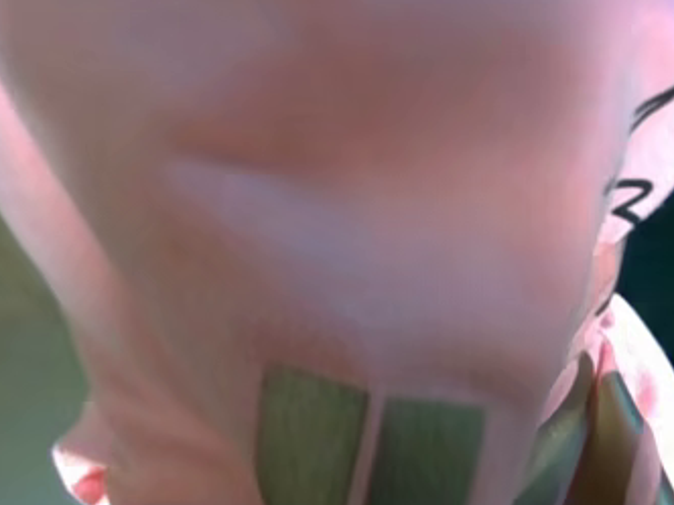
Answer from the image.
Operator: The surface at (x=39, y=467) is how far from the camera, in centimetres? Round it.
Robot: Measured from the camera, the surface at (x=39, y=467) is 35 cm away.
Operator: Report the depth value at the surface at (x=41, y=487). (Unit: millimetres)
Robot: The range from the camera to the surface at (x=41, y=487) is 345 mm.
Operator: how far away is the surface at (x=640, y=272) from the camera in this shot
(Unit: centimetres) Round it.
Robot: In this image, the depth of the surface at (x=640, y=272) is roughly 32 cm.
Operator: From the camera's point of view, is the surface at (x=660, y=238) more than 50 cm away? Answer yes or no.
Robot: no
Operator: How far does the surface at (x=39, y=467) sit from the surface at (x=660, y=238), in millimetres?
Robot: The actual distance between the surface at (x=660, y=238) and the surface at (x=39, y=467) is close to 342 mm.
